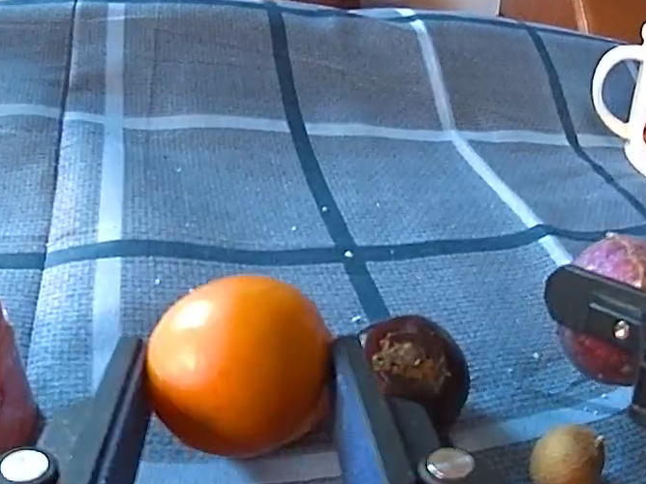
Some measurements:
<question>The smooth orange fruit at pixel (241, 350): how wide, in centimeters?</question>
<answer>Probably around 3.4 centimeters.</answer>
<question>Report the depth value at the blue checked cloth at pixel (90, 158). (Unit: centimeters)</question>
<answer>Around 28.7 centimeters.</answer>
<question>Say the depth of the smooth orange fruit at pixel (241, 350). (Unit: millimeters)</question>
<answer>Maybe 102 millimeters.</answer>
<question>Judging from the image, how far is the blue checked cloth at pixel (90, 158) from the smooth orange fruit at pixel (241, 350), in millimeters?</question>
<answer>Straight line: 205 millimeters.</answer>
